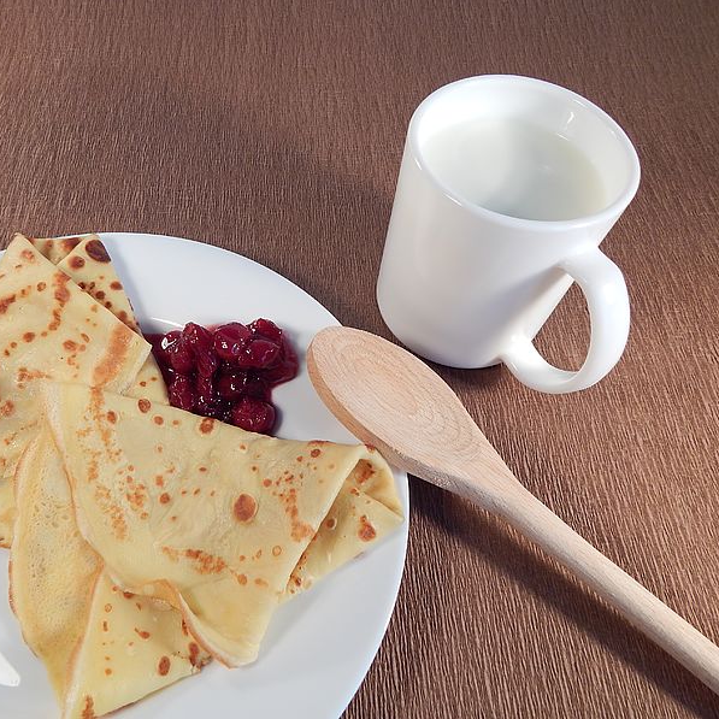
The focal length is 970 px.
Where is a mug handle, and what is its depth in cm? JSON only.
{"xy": [601, 329], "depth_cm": 32.6}
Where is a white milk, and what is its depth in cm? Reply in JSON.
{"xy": [516, 170], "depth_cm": 36.8}
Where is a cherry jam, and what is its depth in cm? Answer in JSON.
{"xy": [227, 370], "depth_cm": 36.6}
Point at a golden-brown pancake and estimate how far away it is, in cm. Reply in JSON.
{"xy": [213, 507], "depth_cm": 33.5}
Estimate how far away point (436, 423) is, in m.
0.351
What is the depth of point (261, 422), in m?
0.360
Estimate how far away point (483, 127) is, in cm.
36.4
